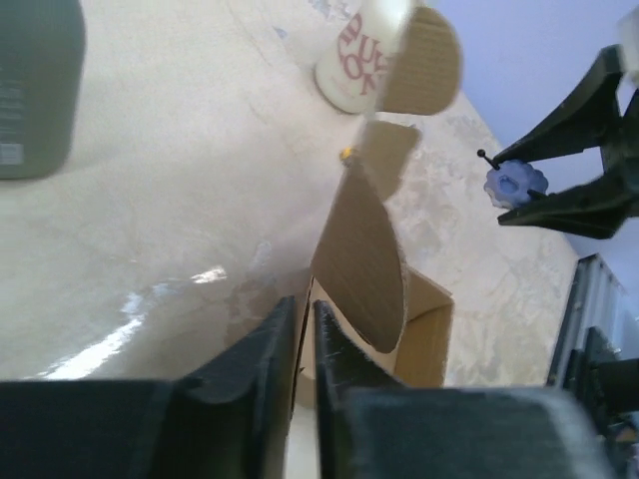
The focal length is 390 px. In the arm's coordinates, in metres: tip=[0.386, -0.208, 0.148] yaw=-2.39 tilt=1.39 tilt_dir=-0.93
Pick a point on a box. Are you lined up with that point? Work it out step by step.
Box: pixel (415, 328)
Spot straight below the gripper: (197, 370)
Gap right in the picture ≈ 0.167 m
Gap up in the picture ≈ 0.047 m
Picture right, in the arm's axes = (cos(yaw), sin(yaw)) = (cos(-2.39), sin(-2.39)) = (-0.731, -0.683)
Picture up, in the arm's axes = (-sin(yaw), cos(yaw)) = (0.683, -0.731)
Move = gap right · picture right + gap up · picture up = 0.167 · (-0.731, -0.683) + 0.047 · (0.683, -0.731) = (-0.090, -0.148) m
Target = tip + move = (0.386, -0.208) + (-0.090, -0.148) = (0.296, -0.356) m
Distance to move = √((-0.090)² + (-0.148)²) = 0.173 m
Lined up (within 0.02 m)? 0.173 ≥ 0.02, so no
